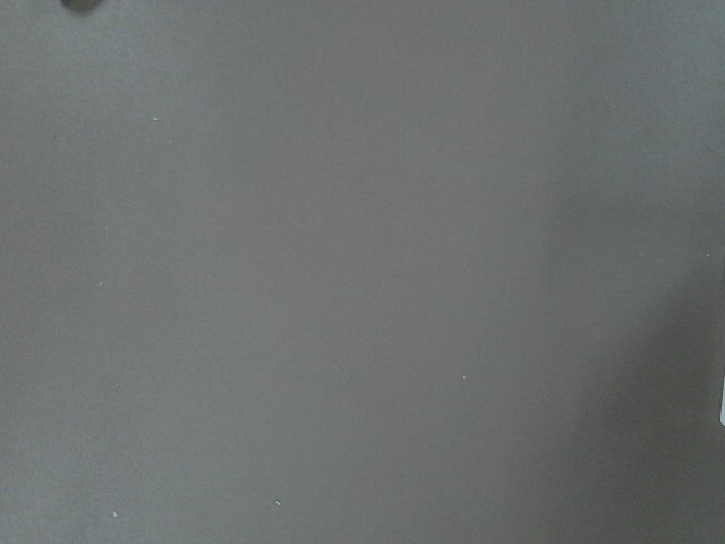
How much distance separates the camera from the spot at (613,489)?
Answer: Around 35.2 cm.
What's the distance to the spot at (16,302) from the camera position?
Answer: About 35.0 cm from the camera.
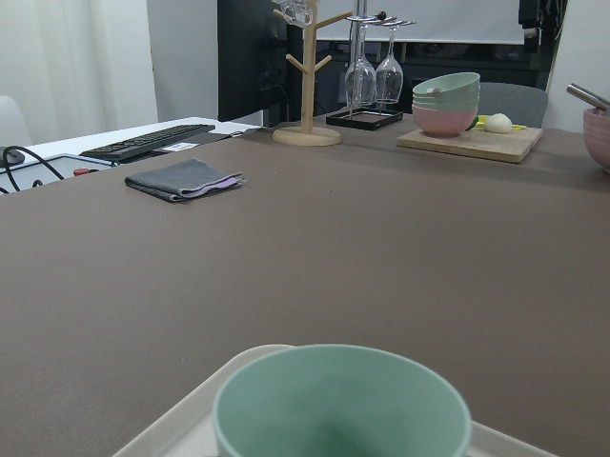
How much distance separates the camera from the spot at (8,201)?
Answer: Around 55.9 cm.
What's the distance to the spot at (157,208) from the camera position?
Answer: About 54.8 cm from the camera.
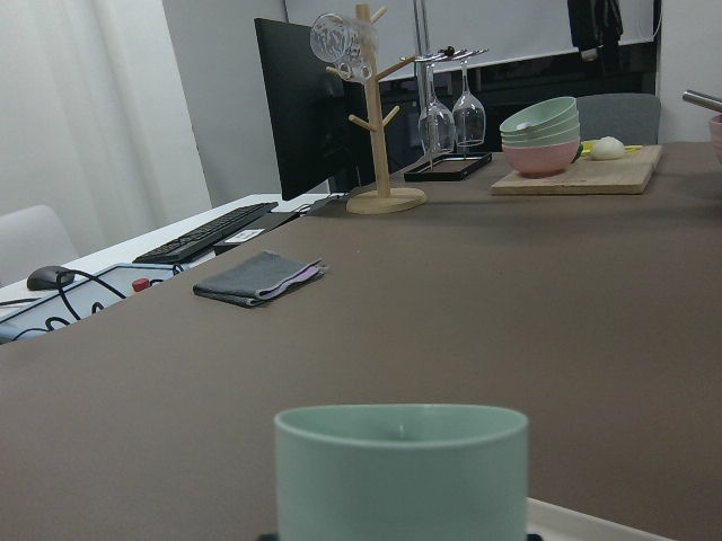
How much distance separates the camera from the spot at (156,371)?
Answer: Around 48.0 cm.
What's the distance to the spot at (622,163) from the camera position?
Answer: About 92.8 cm from the camera.
